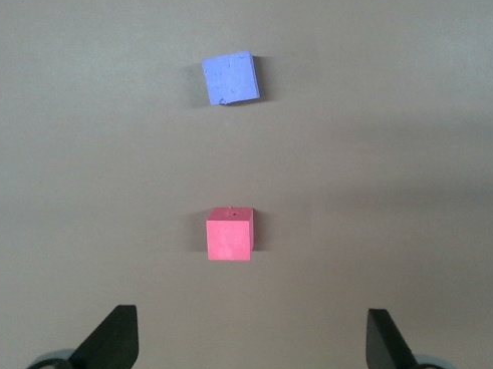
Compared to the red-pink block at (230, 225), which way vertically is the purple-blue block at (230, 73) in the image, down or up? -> Up.
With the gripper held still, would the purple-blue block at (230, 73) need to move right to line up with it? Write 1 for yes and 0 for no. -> 1
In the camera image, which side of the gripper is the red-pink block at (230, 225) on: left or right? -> Left.
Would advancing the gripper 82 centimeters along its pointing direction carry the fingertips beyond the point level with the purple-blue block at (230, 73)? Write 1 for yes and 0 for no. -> 1
